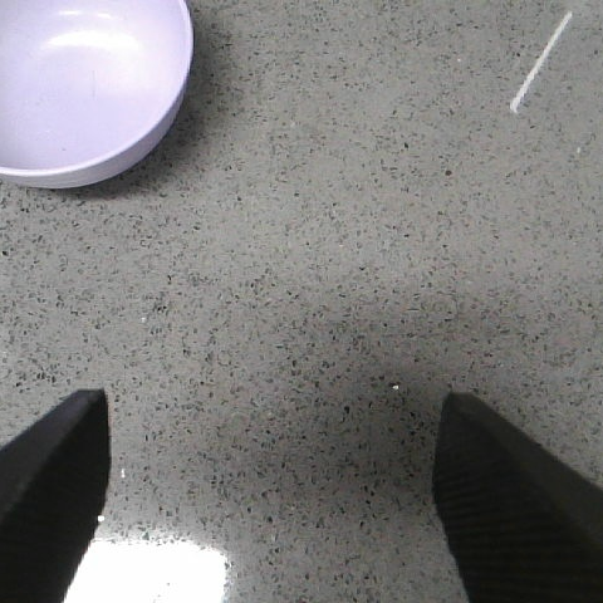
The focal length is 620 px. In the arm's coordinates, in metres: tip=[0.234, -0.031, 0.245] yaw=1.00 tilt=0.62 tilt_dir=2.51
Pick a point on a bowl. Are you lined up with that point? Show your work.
Bowl: pixel (54, 93)
Spot straight below the gripper: (254, 436)
Offset right in the picture ≈ -0.109 m
Offset up in the picture ≈ 0.175 m
Picture right, in the arm's axes = (cos(yaw), sin(yaw)) = (cos(1.00), sin(1.00)) = (0.540, 0.841)
Picture up, in the arm's axes = (-sin(yaw), cos(yaw)) = (-0.841, 0.540)
Move = offset right · picture right + offset up · picture up = -0.109 · (0.540, 0.841) + 0.175 · (-0.841, 0.540) = (-0.206, 0.003) m
Goal = tip + move = (0.234, -0.031) + (-0.206, 0.003) = (0.028, -0.028) m
Length of the move = √((-0.206)² + 0.003²) = 0.206 m
Lined up (within 0.02 m)? 0.206 ≥ 0.02, so no
